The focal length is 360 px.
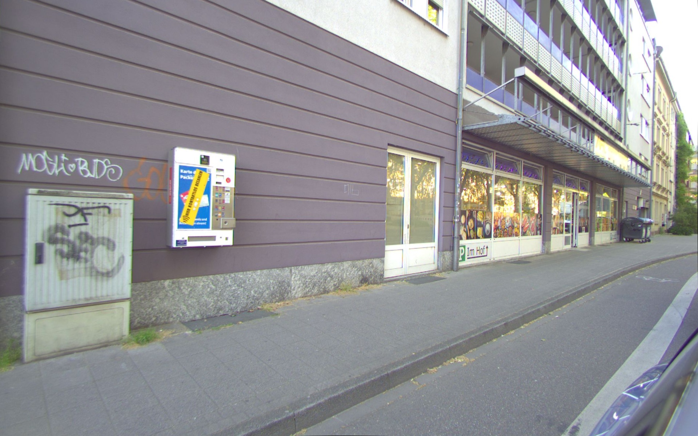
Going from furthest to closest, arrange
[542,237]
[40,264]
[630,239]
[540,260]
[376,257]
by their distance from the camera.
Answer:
1. [630,239]
2. [542,237]
3. [540,260]
4. [376,257]
5. [40,264]

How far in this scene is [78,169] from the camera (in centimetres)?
343

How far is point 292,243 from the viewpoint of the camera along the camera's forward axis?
16.9ft

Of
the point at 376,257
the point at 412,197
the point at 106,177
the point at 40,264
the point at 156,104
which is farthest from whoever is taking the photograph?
the point at 412,197

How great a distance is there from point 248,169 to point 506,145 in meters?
7.94

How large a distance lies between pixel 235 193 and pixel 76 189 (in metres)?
1.68

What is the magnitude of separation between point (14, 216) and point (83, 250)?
0.63 m

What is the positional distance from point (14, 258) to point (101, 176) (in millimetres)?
974

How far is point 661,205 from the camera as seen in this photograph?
3320cm

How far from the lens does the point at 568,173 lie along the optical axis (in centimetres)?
1483

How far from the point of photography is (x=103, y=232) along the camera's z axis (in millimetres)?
3300

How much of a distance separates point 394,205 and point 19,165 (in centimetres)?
541

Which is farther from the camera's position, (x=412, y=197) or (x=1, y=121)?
(x=412, y=197)

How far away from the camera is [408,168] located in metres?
7.15

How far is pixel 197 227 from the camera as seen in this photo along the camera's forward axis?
13.0 feet

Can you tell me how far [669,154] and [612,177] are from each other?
2855cm

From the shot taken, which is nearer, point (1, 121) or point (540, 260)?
point (1, 121)

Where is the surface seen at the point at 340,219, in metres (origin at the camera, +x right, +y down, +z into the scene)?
(-0.07, 0.09, 5.79)

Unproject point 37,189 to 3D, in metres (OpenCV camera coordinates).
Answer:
(-2.52, -0.19, 2.97)

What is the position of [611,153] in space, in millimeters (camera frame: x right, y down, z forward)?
(9844, -2139, 13297)

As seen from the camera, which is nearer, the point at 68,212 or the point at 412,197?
the point at 68,212

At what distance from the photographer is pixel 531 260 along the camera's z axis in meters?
10.5

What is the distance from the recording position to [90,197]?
3.22m
